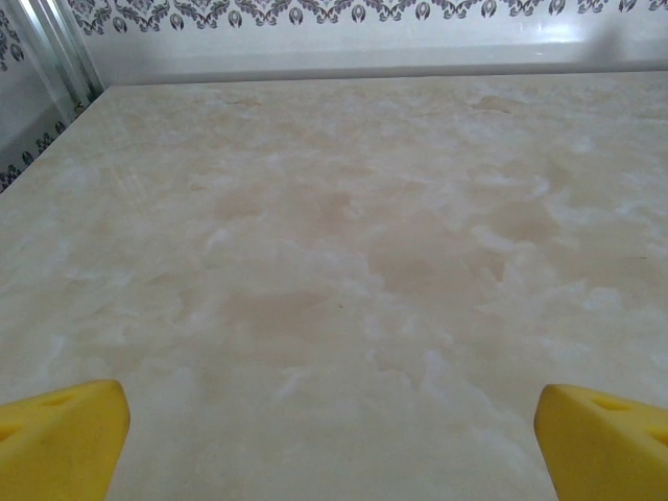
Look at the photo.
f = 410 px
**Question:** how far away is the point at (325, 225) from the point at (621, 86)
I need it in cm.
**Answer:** roughly 29.5 cm

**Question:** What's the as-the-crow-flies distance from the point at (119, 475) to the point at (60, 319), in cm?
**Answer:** roughly 9.4 cm

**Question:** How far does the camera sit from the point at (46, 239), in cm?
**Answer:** roughly 25.3 cm

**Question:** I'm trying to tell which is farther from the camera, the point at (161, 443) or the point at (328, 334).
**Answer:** the point at (328, 334)

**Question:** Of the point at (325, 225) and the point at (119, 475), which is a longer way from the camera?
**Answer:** the point at (325, 225)

